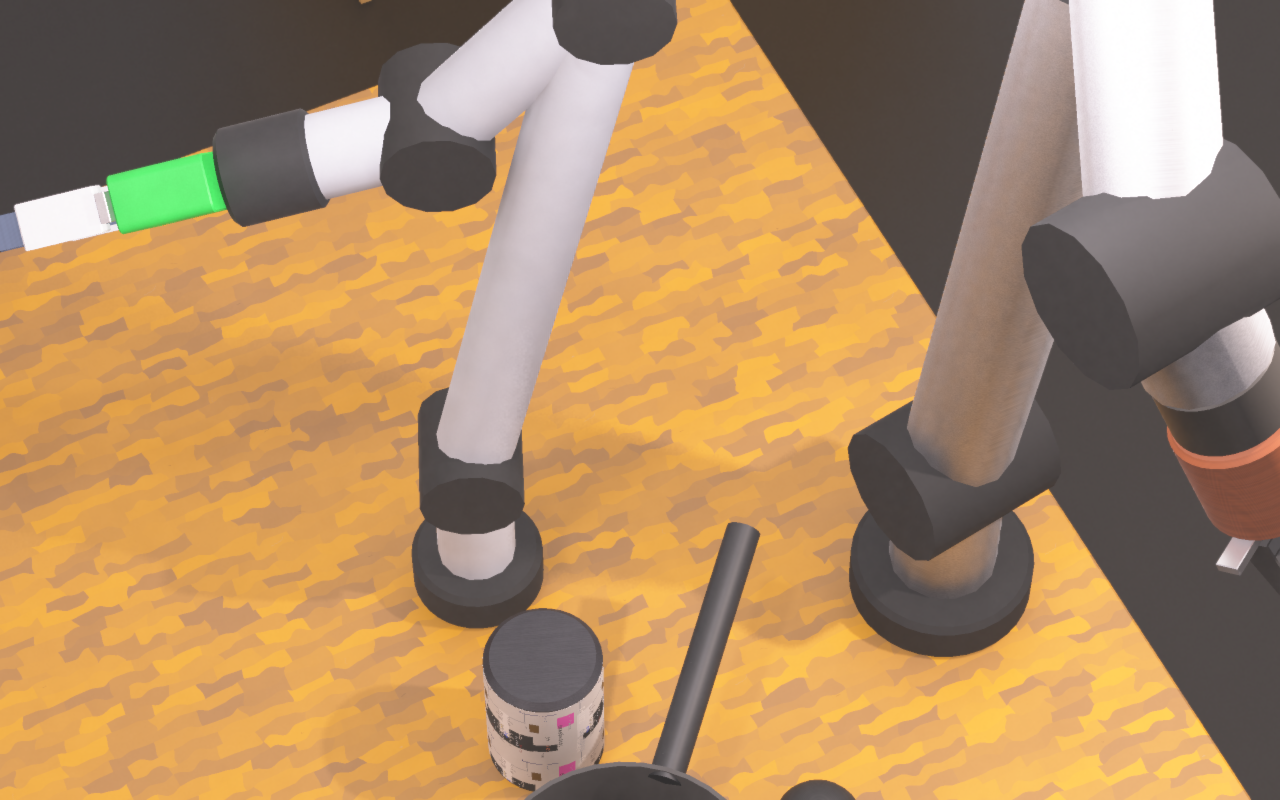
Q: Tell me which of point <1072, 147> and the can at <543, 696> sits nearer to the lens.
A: Point <1072, 147>
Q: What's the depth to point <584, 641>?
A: 2.32 metres
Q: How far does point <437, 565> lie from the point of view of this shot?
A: 2.44 metres
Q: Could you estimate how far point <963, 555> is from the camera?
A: 2.38 metres
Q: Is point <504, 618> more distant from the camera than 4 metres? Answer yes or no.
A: No
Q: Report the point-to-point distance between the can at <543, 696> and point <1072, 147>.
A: 0.53 metres
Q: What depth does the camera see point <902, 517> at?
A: 2.33 metres
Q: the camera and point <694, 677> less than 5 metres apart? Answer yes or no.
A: Yes
